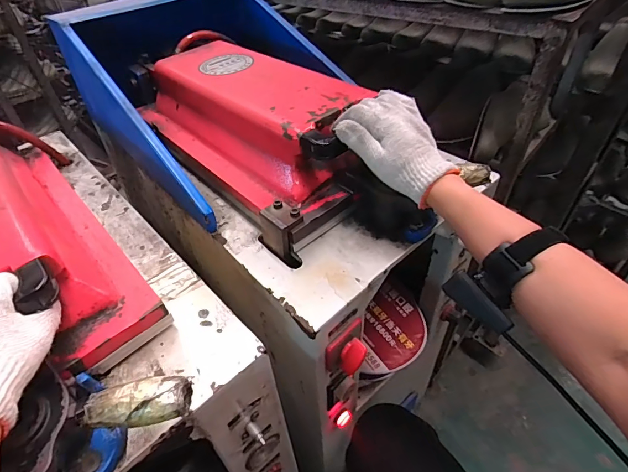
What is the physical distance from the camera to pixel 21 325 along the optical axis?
0.285m

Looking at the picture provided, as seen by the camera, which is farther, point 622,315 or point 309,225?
point 309,225

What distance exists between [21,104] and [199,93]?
61.21 inches

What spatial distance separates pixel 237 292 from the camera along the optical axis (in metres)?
0.574

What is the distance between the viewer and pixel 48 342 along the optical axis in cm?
30.1

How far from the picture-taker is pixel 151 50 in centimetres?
74.3

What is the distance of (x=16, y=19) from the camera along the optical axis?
55.74 inches

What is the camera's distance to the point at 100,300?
383 mm

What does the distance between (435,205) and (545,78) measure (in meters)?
0.307

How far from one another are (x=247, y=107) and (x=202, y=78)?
0.484 feet

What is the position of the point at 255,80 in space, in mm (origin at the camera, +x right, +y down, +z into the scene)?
(-96, -251, 586)

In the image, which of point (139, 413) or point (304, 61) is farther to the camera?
point (304, 61)

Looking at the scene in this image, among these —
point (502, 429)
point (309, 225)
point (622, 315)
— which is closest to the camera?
point (622, 315)

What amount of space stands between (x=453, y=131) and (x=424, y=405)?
883mm

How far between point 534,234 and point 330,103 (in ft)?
0.947

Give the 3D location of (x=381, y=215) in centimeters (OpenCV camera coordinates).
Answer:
(8.7, -2.9, 51.2)

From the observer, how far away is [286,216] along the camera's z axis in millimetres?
469

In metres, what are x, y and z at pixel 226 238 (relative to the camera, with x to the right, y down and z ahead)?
(-0.124, 0.003, 0.523)

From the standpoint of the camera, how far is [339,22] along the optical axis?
3.628ft

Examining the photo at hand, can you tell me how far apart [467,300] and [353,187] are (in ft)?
0.649

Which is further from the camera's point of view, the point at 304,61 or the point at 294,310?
the point at 304,61

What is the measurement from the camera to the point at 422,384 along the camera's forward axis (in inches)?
43.24

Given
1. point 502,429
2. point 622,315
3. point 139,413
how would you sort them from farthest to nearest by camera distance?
point 502,429, point 622,315, point 139,413
